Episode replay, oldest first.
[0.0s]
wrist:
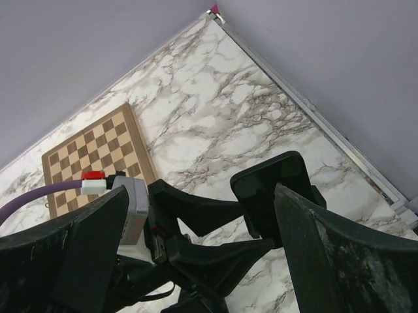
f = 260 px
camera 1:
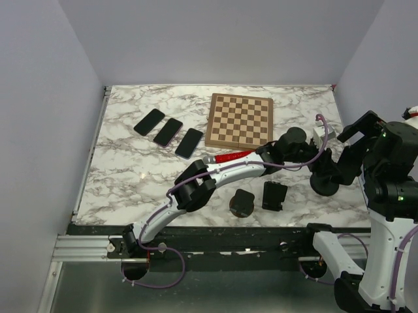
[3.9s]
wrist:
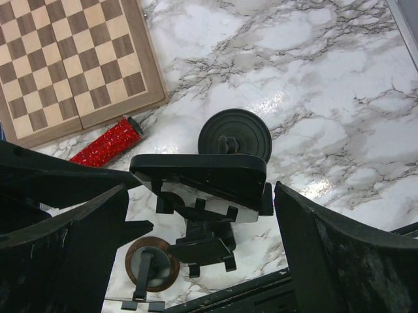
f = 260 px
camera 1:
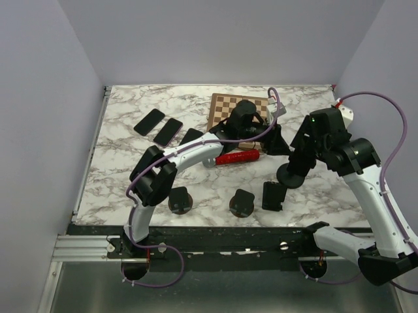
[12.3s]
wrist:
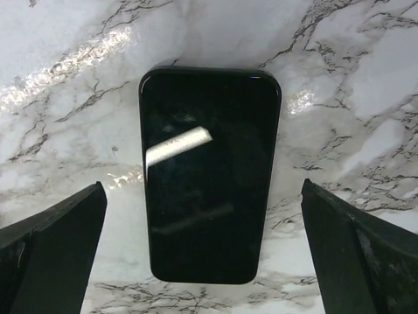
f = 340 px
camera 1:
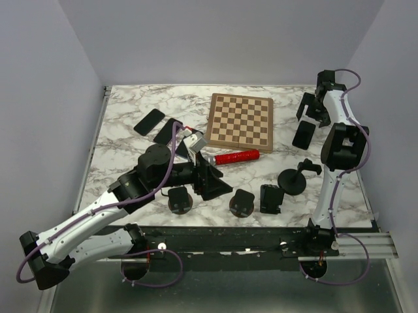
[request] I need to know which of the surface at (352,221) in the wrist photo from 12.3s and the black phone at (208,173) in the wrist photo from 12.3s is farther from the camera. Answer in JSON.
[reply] {"value": "black phone at (208,173) in the wrist photo from 12.3s"}
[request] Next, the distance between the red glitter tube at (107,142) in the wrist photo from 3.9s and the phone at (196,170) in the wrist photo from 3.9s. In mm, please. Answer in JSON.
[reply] {"value_mm": 303}
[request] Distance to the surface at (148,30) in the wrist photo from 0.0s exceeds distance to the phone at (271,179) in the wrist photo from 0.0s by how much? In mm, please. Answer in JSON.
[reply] {"value_mm": 439}
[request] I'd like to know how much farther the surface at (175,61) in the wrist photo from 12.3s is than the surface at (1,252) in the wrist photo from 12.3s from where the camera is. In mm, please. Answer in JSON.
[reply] {"value_mm": 91}
